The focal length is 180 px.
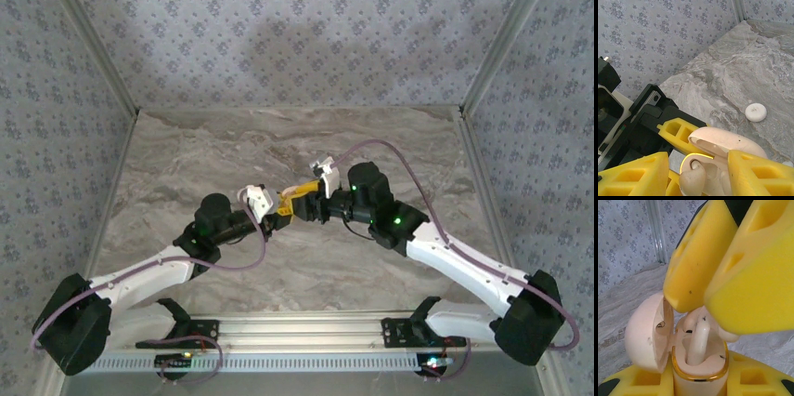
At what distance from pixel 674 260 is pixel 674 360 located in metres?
0.048

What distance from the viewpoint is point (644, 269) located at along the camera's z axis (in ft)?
2.497

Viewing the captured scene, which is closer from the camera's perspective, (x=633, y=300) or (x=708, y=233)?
(x=708, y=233)

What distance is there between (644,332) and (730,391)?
0.036 metres

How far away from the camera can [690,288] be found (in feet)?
0.259

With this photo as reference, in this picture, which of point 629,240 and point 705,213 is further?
point 629,240

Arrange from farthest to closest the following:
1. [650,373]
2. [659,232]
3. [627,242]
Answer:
[659,232]
[627,242]
[650,373]

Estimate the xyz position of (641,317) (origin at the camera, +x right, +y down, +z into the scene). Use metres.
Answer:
(-0.020, 0.007, 0.066)

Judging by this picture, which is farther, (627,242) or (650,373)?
(627,242)

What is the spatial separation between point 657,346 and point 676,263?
0.125 feet

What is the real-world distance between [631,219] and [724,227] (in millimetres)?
724

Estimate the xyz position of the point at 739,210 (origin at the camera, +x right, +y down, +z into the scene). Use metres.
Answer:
(0.024, -0.047, 0.094)

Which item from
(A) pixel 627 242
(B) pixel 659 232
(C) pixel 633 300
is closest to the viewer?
(C) pixel 633 300

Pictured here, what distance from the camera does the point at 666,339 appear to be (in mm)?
76

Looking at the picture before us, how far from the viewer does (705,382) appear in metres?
0.061

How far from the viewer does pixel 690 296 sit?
3.14 inches

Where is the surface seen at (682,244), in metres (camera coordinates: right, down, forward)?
(-0.007, -0.028, 0.093)

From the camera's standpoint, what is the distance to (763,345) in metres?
0.374

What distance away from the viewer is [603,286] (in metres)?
0.638

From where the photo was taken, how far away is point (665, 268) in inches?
29.71

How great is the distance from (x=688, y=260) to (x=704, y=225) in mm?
19

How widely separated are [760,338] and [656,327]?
368 millimetres

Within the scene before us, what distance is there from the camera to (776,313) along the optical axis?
0.042 meters
